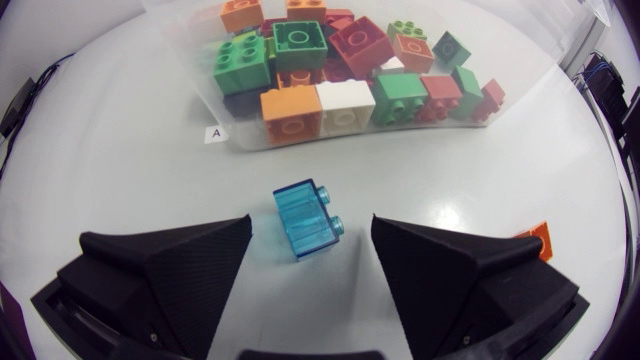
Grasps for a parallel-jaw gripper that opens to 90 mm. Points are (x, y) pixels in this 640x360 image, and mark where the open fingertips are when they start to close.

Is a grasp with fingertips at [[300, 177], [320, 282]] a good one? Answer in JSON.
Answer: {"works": false, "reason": "blocked"}

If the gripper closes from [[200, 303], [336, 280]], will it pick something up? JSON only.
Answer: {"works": false, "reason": "misses"}

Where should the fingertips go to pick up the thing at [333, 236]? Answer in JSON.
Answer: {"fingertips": [[266, 241], [349, 209]]}

